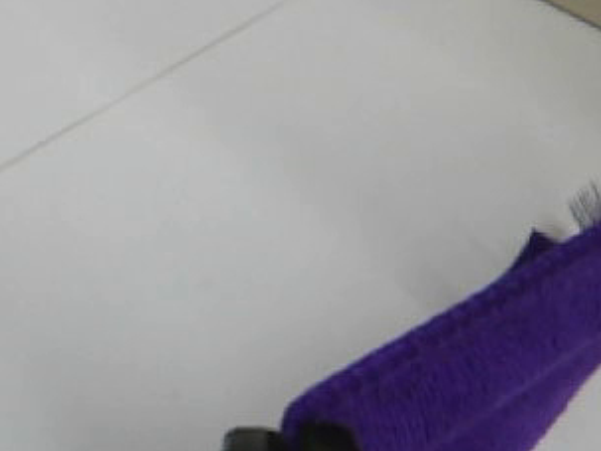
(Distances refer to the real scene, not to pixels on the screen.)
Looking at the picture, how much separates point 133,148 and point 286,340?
150 millimetres

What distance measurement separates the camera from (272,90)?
0.603 metres

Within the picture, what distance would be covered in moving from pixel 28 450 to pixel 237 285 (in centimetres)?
13.6

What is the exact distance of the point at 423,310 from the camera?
20.75 inches

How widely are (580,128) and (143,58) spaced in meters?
0.272

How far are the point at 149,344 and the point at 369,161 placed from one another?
173 millimetres

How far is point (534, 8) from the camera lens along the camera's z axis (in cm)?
65.9

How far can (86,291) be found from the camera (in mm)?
517

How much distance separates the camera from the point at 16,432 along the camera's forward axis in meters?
0.470

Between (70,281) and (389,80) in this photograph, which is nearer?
(70,281)

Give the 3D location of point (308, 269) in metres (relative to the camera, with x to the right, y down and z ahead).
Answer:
(0.004, 0.024, 0.536)

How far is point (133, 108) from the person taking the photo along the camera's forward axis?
0.585 meters

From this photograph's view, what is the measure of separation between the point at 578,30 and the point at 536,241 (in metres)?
0.177

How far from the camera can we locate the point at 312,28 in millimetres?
634

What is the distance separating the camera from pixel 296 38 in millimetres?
628

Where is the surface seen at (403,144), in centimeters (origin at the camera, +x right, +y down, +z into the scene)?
(6.2, -4.9, 58.9)

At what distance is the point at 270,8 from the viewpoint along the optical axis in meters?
0.640

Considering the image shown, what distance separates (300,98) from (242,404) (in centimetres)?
20.4

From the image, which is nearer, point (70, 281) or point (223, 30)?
point (70, 281)

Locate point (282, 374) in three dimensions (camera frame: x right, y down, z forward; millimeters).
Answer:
(-9, 76, 501)
